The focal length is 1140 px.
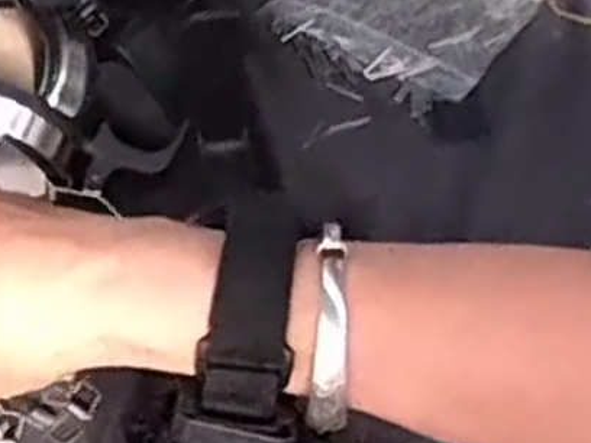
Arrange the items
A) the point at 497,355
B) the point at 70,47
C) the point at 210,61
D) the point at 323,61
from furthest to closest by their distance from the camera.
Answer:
the point at 323,61 > the point at 210,61 > the point at 70,47 > the point at 497,355

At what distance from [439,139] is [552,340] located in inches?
7.36

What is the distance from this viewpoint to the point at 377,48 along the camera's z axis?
538 millimetres

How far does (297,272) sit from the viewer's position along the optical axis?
12.96 inches

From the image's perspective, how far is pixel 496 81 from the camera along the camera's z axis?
0.524 meters

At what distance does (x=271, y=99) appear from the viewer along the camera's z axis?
19.77 inches

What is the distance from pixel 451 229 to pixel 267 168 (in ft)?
0.261

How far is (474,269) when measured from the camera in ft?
1.088

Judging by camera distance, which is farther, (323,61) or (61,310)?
(323,61)

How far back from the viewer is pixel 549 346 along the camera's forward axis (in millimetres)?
323

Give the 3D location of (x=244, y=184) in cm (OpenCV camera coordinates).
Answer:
(-2.0, -1.5, 44.7)

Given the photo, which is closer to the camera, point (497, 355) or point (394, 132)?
point (497, 355)

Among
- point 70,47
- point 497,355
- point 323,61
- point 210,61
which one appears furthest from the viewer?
point 323,61

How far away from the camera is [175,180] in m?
0.449

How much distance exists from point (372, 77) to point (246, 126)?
3.31 inches

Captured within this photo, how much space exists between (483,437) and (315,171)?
0.567 feet

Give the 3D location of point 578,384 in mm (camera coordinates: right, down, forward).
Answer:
(80, 46, 323)

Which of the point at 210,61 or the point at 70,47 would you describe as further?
the point at 210,61

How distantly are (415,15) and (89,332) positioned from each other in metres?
0.283

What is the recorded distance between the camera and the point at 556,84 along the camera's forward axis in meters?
0.509

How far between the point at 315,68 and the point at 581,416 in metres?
0.254

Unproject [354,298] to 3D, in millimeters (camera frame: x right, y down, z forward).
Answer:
(17, 22, 331)

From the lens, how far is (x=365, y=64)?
53.4 cm
